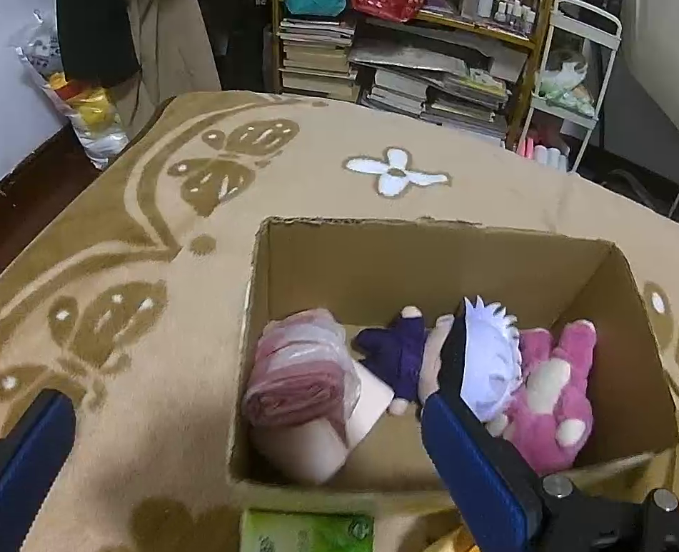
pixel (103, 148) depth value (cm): 106.7
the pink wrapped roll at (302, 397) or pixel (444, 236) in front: pink wrapped roll at (302, 397)
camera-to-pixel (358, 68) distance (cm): 111.6
